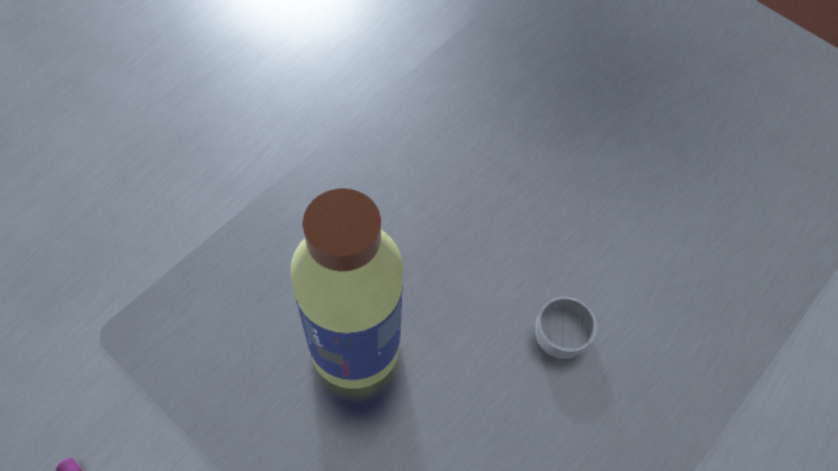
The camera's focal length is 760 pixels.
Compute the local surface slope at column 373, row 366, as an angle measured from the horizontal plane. approx. 90 degrees
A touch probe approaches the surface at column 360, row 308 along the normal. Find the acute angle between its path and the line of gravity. approx. 67 degrees
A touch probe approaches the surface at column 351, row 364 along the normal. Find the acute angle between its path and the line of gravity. approx. 90 degrees
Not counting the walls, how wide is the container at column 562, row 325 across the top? approx. 2.9 cm
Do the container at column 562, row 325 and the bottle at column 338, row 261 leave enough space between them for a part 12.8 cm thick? no
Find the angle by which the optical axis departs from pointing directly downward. approx. 28 degrees
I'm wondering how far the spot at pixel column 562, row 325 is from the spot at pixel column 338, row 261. approx. 17.3 cm
